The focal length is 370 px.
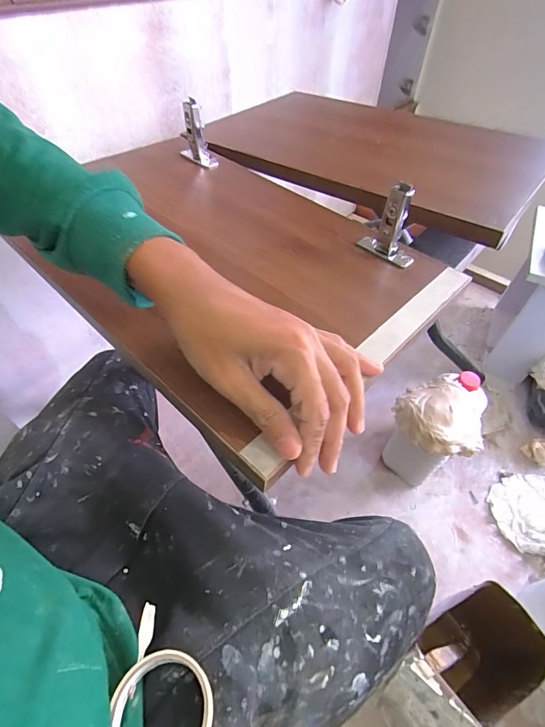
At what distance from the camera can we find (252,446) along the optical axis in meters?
0.252

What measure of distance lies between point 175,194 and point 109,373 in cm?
29.9

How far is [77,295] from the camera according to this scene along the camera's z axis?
0.334m

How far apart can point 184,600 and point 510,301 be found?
1102mm

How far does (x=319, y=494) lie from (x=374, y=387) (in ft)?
0.999

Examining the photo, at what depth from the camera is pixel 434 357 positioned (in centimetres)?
105.7

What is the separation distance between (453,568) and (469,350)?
1.940 ft

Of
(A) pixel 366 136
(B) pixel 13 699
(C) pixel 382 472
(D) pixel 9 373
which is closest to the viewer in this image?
(B) pixel 13 699

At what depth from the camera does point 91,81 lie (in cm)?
55.5

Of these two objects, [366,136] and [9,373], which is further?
[9,373]

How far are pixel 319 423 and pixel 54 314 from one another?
71.1cm

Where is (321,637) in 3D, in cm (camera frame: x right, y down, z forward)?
(4.9, 27.3, 37.2)

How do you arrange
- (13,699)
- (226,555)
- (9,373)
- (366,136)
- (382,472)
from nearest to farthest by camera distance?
1. (13,699)
2. (226,555)
3. (366,136)
4. (9,373)
5. (382,472)

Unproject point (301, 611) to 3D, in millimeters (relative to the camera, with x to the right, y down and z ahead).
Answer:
(30, 257, 387)

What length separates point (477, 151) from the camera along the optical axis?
0.473 m

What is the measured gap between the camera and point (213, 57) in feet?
2.209

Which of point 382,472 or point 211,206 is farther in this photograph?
point 382,472

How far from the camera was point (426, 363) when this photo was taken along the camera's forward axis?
3.459 ft

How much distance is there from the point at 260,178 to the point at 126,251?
1.031 ft

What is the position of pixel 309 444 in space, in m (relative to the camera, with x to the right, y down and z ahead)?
(0.024, 0.052, 0.238)

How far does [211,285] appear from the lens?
240mm

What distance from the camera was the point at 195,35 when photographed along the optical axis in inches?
25.06

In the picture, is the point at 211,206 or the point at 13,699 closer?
the point at 13,699
